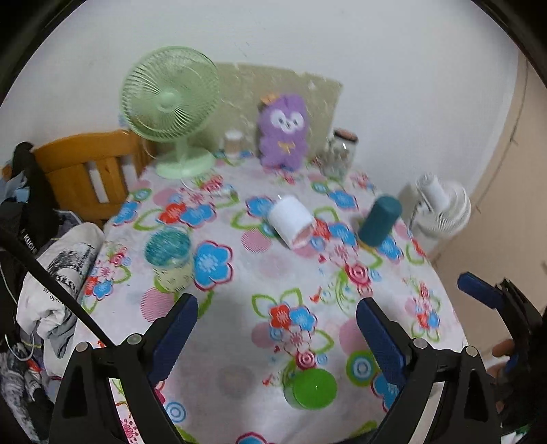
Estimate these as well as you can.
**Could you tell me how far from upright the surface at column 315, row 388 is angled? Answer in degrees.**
89 deg

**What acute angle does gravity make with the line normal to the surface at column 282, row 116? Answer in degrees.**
53 deg

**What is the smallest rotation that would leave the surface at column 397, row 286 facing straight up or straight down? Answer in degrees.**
0 deg

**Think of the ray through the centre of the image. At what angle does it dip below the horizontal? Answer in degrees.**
41 deg

